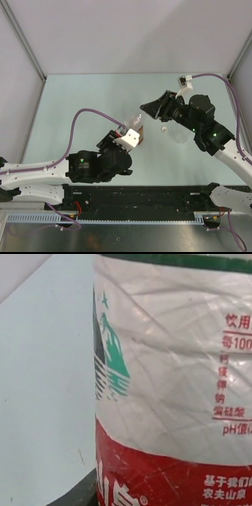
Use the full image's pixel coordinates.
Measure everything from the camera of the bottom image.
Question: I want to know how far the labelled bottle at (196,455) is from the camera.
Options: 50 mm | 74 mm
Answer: 74 mm

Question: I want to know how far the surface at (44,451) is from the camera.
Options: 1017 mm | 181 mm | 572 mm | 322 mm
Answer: 572 mm

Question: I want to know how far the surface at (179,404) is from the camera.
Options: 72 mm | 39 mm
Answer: 72 mm

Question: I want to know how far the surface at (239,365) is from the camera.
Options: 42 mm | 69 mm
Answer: 69 mm

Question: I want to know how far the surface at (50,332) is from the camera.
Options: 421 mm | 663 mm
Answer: 663 mm

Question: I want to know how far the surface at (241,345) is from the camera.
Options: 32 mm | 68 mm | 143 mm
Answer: 68 mm

